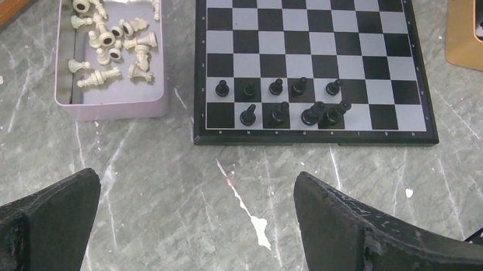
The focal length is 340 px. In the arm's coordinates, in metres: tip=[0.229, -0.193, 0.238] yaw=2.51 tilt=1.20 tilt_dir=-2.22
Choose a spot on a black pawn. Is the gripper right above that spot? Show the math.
Black pawn: pixel (247, 116)
Going straight down, the gripper lands at: (195, 216)
Offset right in the image ≈ 0.056 m
Offset up in the image ≈ 0.107 m
Image right, in the arm's axes = (cos(yaw), sin(yaw)) = (cos(2.51), sin(2.51)) = (-0.807, 0.590)
Image up, in the arm's axes = (-sin(yaw), cos(yaw)) = (-0.590, -0.807)
Move = offset right · image right + offset up · image up = 0.056 · (-0.807, 0.590) + 0.107 · (-0.590, -0.807) = (-0.108, -0.053) m
Target = tip + move = (0.229, -0.193) + (-0.108, -0.053) = (0.121, -0.246) m
Length of the move = √((-0.108)² + (-0.053)²) = 0.120 m
Lined up (within 0.02 m)? 0.120 ≥ 0.02, so no
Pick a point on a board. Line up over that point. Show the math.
Board: pixel (305, 12)
Going straight down, the gripper lands at: (195, 216)
Offset right in the image ≈ 0.134 m
Offset up in the image ≈ 0.252 m
Image right, in the arm's axes = (cos(yaw), sin(yaw)) = (cos(2.51), sin(2.51)) = (-0.807, 0.590)
Image up, in the arm's axes = (-sin(yaw), cos(yaw)) = (-0.590, -0.807)
Move = offset right · image right + offset up · image up = 0.134 · (-0.807, 0.590) + 0.252 · (-0.590, -0.807) = (-0.257, -0.124) m
Target = tip + move = (0.229, -0.193) + (-0.257, -0.124) = (-0.028, -0.317) m
Length of the move = √((-0.257)² + (-0.124)²) = 0.285 m
Already lined up (within 0.02 m)? 0.285 ≥ 0.02, so no
